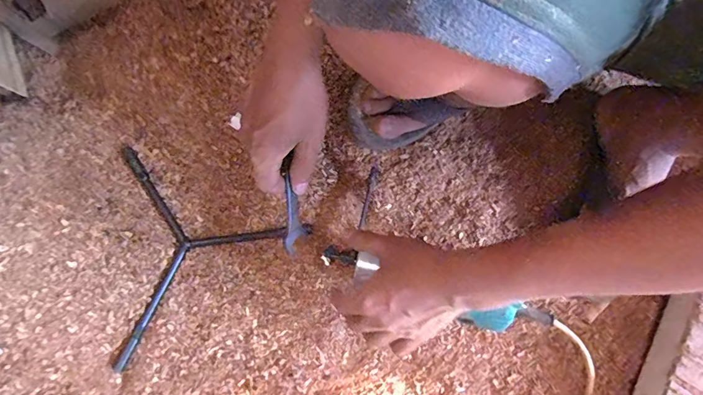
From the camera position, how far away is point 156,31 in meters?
0.51

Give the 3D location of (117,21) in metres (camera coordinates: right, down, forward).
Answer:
(-0.306, -0.230, 0.529)

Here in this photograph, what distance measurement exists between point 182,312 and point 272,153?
234 mm

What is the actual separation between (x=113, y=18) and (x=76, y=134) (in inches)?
6.47

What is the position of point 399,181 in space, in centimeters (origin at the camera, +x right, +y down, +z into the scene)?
(6.1, -2.0, 51.6)

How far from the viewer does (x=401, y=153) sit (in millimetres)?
521

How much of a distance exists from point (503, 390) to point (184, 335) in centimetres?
36.3

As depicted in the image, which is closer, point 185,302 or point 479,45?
point 479,45

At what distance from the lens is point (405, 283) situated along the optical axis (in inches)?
13.43

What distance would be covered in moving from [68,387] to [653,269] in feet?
1.70

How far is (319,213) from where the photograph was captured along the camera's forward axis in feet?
1.67

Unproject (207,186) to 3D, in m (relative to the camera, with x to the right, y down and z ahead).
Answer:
(-0.180, -0.014, 0.505)

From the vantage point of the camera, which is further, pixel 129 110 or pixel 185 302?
pixel 129 110

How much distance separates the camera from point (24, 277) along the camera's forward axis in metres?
0.40

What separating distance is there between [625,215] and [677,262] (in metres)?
0.04

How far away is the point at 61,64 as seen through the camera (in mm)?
536

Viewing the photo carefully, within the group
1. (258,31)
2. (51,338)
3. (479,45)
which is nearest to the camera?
(479,45)

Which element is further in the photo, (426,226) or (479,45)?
(426,226)

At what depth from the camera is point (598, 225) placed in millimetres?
261

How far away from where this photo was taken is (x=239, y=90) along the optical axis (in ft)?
1.69

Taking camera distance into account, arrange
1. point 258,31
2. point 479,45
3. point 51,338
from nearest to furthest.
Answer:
point 479,45 → point 51,338 → point 258,31

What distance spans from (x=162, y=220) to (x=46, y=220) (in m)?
0.11

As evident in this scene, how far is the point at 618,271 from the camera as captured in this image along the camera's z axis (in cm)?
25.0
